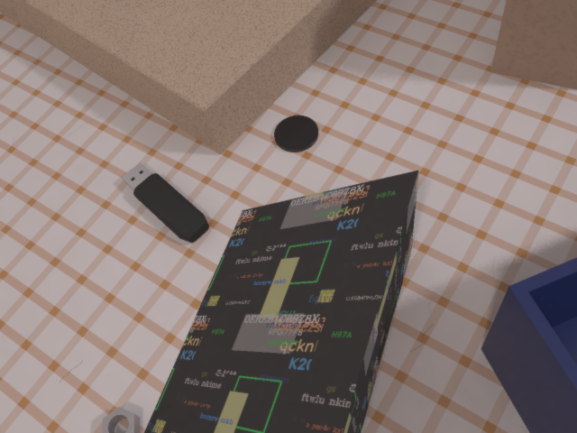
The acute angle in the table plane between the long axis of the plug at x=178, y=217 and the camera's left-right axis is 45°.
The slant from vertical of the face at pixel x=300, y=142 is 90°.
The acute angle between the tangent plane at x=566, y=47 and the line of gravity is 0°.
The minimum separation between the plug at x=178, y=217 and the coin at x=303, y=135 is 2.1 inches.
